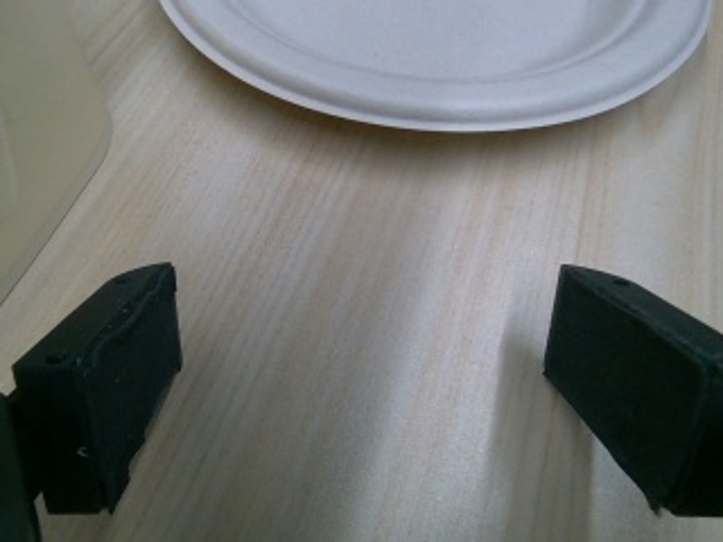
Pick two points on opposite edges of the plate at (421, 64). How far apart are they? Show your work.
Physical size ≈ 12.7 cm
Edges: (218, 65), (681, 65)
Size in the image = 681 − 218 = 463 px
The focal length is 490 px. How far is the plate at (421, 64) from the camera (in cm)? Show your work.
Distance from the camera = focal length × physical size / size in the image = 490 × 12.7 / 463 = 13.4 cm
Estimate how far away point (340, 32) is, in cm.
15.2
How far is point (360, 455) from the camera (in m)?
0.096
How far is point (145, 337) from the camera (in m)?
0.077
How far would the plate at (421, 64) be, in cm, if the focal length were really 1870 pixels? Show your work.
Distance from the camera = focal length × physical size / size in the image = 1870 × 12.7 / 463 = 51.3 cm
